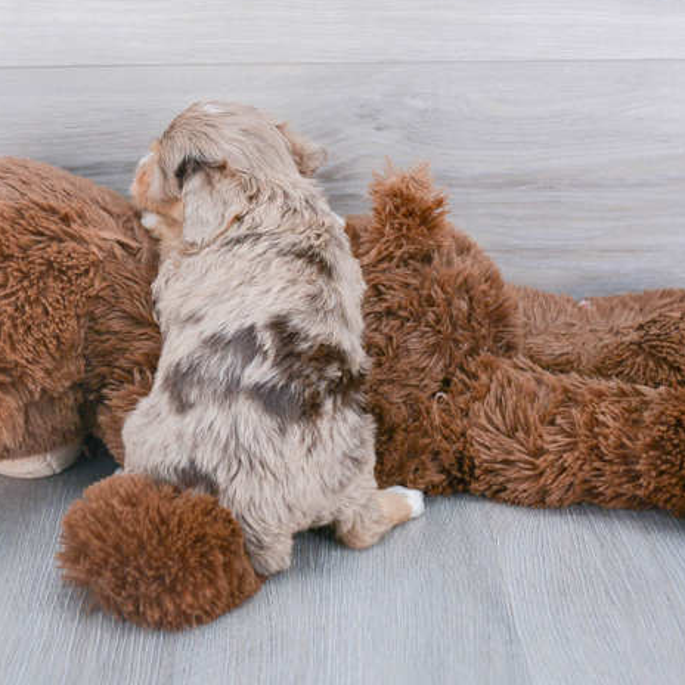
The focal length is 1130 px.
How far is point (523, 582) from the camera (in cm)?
59.3
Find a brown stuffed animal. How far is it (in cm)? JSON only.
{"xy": [439, 381], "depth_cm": 66.9}
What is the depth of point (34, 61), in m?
0.722
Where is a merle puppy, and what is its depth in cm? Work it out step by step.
Location: (256, 338)
Opposite edges: (211, 104), (287, 564)
Span in the image = sqrt((287 - 211)^2 + (564 - 104)^2) = 466 px
Actual span: about 24.4 cm
Distance = focal length * actual span / span in the image = 1130 * 24.4 / 466 = 59.2 cm
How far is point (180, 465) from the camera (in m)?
0.568
